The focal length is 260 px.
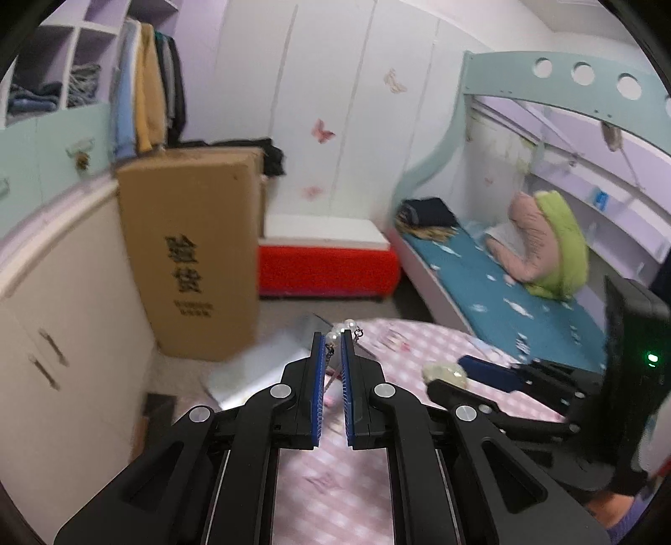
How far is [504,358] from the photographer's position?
348 millimetres

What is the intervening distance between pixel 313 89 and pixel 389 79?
0.43 meters

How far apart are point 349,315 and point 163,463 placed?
1.39 metres

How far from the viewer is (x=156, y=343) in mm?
943

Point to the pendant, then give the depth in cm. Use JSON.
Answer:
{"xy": [446, 373], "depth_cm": 16.8}

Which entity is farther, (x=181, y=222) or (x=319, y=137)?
(x=319, y=137)

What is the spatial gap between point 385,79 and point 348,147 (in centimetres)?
46.7

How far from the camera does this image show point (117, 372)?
601 millimetres

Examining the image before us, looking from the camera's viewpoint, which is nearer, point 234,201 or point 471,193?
point 234,201

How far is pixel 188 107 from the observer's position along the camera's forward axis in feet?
3.04

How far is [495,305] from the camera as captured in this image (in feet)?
3.22

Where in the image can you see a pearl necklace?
(341, 329)

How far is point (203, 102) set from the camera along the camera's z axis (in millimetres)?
940

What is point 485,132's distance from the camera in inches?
51.58

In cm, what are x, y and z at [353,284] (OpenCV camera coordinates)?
(12.2, 2.6, 140.6)

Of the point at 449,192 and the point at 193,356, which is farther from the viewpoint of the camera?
the point at 449,192

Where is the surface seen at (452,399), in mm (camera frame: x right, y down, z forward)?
(76, 75, 137)

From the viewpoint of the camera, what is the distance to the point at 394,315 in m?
1.47

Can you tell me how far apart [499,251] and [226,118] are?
5.637ft
